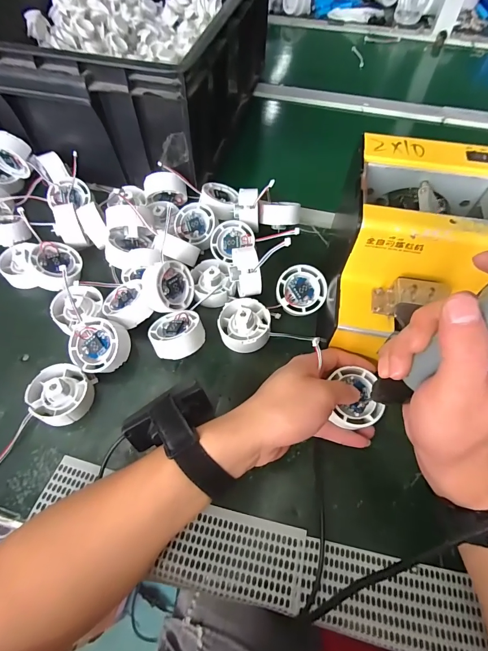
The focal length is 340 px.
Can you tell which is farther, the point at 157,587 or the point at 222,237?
the point at 157,587

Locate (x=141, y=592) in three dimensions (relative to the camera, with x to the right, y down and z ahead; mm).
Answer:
(-255, 664, 838)

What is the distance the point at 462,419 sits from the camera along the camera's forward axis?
0.18 m

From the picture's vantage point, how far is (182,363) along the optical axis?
364mm

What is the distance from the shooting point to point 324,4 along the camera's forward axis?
857 mm

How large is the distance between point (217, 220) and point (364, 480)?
1.100 feet

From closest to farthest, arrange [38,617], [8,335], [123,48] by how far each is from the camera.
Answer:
[38,617], [8,335], [123,48]

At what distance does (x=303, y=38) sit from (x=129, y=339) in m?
0.94

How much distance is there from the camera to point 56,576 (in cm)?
21.2

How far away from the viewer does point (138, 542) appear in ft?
0.76

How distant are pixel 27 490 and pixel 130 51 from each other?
69.4 centimetres

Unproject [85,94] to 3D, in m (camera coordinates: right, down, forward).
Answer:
(-0.175, -0.254, 0.371)

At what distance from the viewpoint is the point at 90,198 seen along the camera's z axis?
45.5cm

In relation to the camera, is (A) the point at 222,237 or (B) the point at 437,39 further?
(B) the point at 437,39

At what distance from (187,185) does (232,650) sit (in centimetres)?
55.6

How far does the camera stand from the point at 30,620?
20.3cm

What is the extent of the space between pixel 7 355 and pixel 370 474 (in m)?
0.45

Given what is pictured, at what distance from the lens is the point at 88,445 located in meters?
0.32

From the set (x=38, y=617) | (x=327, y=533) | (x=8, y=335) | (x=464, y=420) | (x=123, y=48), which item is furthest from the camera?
(x=123, y=48)

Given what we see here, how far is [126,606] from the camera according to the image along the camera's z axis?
82.5cm

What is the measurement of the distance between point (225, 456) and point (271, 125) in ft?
2.38

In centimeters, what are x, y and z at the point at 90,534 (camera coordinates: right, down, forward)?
(-10.2, 14.0, 22.5)

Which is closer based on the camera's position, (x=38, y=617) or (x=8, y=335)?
(x=38, y=617)
